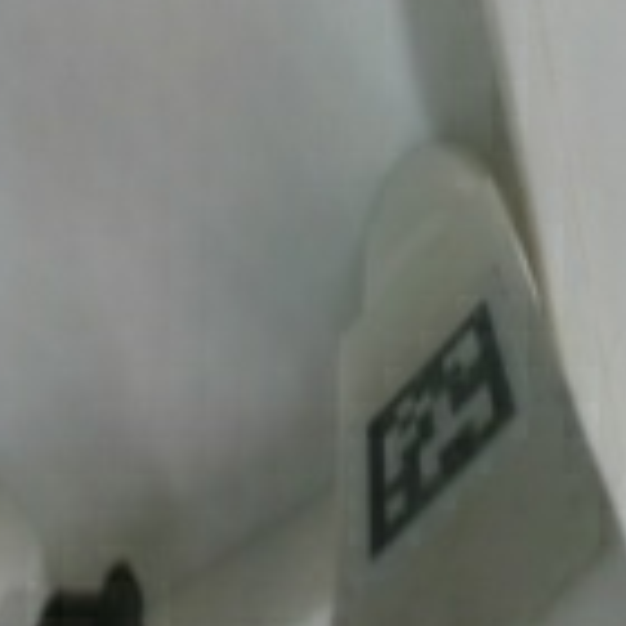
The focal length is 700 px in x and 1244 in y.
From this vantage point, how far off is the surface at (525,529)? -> Around 0.070 m.
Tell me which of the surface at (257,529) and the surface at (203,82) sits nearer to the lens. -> the surface at (203,82)
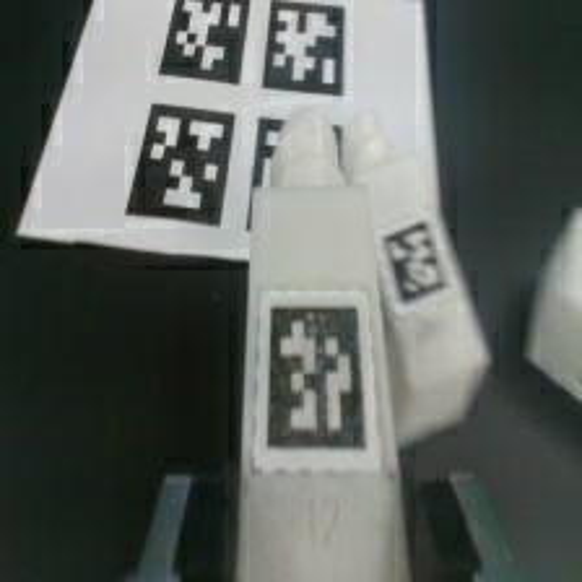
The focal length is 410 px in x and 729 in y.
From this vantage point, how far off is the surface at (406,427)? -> Around 0.168 m.
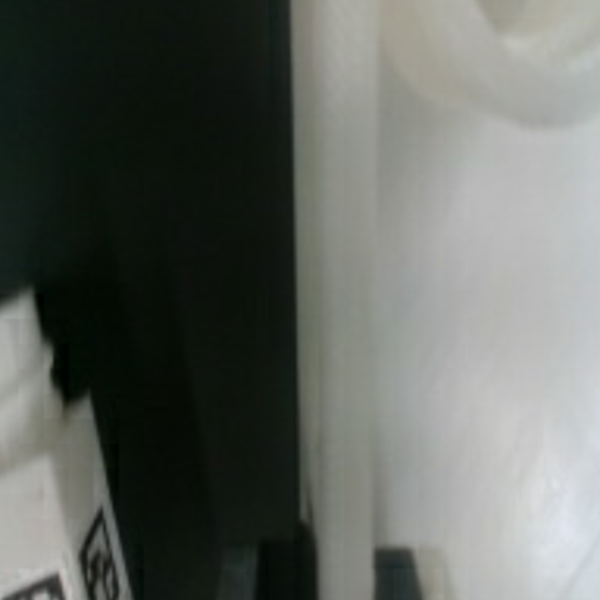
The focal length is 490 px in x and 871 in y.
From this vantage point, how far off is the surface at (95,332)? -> Around 0.173 m.
